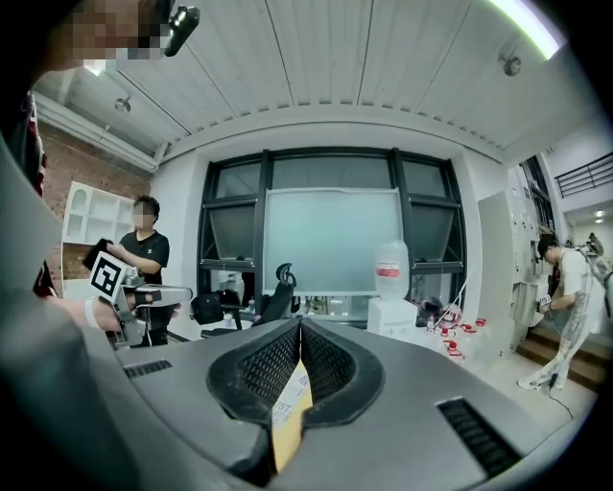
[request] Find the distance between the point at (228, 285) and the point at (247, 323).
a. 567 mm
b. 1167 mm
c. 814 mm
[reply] a
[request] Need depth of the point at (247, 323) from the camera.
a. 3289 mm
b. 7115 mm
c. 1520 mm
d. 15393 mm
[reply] c
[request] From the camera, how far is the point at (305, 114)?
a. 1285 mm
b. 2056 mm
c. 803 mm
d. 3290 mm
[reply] a
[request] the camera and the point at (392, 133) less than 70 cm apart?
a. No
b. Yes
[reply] a
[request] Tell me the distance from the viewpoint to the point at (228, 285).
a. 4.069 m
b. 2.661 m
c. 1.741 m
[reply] c
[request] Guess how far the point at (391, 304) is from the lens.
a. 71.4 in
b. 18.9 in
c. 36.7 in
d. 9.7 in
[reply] c
